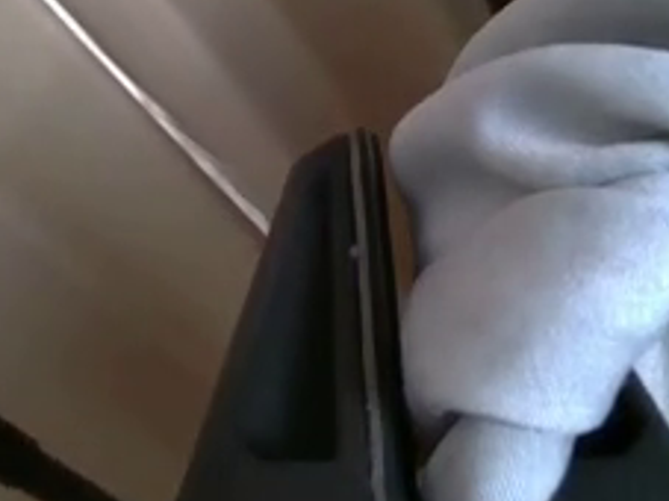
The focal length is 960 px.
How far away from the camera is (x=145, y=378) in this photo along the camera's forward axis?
2.568 ft

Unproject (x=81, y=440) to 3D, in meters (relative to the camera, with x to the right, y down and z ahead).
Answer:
(-0.208, 0.155, 0.791)

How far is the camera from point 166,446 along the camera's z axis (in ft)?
2.731

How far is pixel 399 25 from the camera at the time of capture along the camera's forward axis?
0.705 metres

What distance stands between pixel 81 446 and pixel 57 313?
0.135 m

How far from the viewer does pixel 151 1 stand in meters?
0.624

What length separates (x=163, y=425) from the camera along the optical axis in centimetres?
82.0

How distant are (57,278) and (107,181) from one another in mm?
84

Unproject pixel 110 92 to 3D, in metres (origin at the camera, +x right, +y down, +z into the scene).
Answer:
(-0.153, -0.107, 0.650)

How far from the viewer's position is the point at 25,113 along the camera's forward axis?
2.091 feet

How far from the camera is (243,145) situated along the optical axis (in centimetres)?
70.8

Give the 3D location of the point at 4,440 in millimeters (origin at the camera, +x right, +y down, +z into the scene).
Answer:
(-169, 97, 493)

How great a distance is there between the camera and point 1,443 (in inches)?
19.41

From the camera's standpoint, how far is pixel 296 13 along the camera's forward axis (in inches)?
26.28
